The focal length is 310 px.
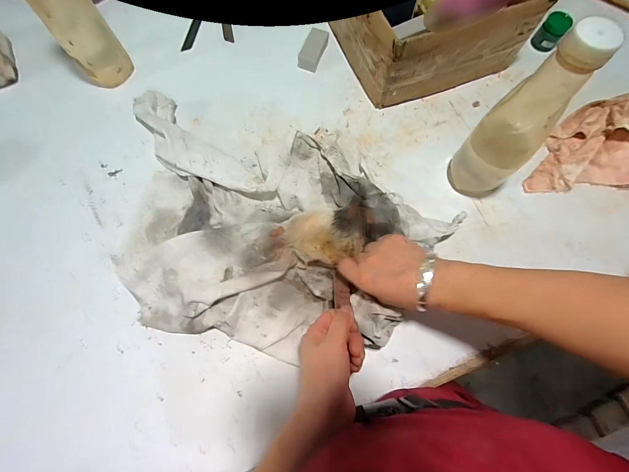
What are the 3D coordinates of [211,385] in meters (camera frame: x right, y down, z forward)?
(-0.128, 0.187, 0.382)

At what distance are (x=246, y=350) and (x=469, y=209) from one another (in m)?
0.367

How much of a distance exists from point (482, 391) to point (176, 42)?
55.14 inches

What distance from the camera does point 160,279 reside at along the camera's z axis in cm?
40.2

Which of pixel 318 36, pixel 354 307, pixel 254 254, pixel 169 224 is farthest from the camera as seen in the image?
pixel 318 36

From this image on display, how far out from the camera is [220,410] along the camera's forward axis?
37.4 cm

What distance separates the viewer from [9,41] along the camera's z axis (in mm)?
521

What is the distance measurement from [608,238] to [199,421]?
1.981 feet

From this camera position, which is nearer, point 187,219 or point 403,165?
point 187,219

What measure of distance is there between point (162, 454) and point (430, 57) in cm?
61.5

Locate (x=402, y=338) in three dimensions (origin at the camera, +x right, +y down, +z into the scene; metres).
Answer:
(0.113, 0.131, 0.393)

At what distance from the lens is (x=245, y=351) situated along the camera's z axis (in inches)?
15.29

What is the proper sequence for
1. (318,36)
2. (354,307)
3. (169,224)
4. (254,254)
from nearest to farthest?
1. (354,307)
2. (254,254)
3. (169,224)
4. (318,36)

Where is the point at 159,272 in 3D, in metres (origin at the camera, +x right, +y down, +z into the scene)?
(-0.204, 0.048, 0.402)

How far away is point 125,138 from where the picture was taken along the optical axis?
18.78 inches

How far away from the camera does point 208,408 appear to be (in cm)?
37.5

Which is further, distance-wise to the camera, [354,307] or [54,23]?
[54,23]

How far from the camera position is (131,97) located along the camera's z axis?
498mm

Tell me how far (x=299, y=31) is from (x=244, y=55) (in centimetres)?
10.6

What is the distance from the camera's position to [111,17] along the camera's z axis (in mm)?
555

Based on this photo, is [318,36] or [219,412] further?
[318,36]

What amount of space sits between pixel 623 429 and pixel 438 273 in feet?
4.248

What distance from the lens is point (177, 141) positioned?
44.7 centimetres
